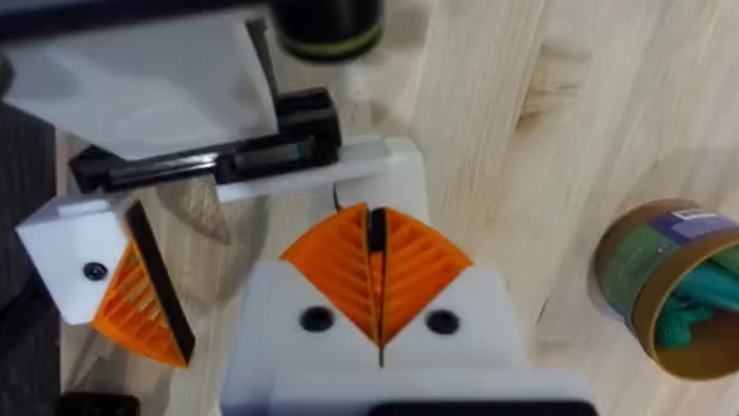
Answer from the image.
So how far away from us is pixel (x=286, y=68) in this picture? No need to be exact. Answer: Estimated at 349mm.
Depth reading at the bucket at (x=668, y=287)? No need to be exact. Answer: Estimated at 353mm.
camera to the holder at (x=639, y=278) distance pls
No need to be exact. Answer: I'd say 382mm.
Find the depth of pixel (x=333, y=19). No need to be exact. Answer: Its depth is about 69mm.
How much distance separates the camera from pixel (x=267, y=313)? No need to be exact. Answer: 143mm from the camera.
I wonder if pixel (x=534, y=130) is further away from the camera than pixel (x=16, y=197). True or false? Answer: False.
